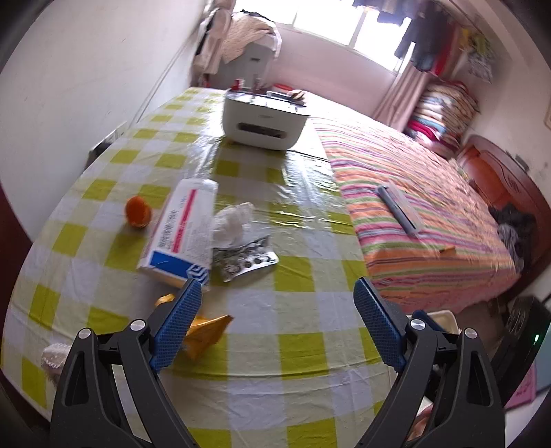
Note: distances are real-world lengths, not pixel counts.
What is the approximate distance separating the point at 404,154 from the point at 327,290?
1.02 m

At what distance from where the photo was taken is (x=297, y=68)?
6.740 ft

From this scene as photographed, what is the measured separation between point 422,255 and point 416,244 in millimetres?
30

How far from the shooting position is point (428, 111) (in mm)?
1857

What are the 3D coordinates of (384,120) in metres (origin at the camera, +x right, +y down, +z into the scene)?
(1.442, -1.422, 2.336)

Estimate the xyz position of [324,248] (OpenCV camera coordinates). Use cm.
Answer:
(7.5, 3.6, 33.0)

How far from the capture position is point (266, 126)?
1.409 feet

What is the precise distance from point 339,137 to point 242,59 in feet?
5.08

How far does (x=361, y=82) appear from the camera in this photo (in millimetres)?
2145

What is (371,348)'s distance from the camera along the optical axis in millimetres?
230

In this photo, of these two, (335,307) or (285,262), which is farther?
(285,262)

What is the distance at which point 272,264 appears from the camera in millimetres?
284

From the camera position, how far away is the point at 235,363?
0.18 metres

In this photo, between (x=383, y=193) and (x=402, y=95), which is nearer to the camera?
(x=383, y=193)

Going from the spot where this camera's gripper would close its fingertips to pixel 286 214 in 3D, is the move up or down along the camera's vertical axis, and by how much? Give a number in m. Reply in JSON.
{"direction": "up", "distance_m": 0.055}

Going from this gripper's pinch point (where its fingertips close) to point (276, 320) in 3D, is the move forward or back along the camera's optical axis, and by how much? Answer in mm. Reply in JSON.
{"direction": "forward", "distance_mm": 101}

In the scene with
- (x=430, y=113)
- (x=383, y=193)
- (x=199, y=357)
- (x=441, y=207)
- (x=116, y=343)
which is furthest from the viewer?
(x=430, y=113)

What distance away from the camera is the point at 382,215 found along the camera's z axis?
1.444 feet

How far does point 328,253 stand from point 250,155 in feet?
0.92

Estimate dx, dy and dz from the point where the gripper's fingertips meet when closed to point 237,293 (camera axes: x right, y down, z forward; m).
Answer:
(-0.046, 0.045, 0.112)

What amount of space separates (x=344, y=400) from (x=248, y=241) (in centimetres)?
24.3

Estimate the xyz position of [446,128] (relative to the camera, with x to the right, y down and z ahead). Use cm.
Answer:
(197.6, -113.5, 167.9)

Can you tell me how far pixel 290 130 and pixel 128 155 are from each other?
1.193 feet

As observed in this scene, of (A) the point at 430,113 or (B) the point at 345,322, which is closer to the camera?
(B) the point at 345,322

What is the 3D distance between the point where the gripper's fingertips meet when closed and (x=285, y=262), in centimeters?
16.3

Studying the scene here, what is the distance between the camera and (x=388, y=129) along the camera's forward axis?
132.0 centimetres

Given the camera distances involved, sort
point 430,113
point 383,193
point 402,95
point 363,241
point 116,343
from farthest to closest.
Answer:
point 402,95 → point 430,113 → point 383,193 → point 363,241 → point 116,343
